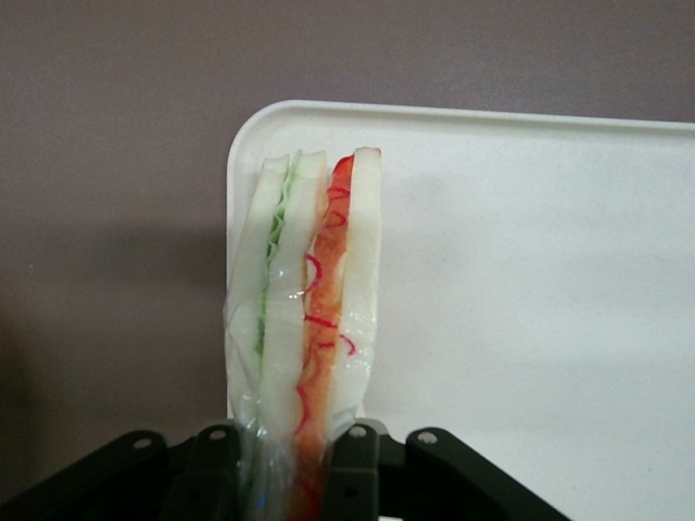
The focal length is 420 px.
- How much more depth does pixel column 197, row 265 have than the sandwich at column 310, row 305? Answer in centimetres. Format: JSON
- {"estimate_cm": 8.0}
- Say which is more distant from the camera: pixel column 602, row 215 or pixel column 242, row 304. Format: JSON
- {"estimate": "pixel column 602, row 215"}
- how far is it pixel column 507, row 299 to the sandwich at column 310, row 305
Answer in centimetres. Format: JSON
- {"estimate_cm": 13.0}
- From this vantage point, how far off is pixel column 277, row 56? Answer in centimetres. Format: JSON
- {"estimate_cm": 21.0}
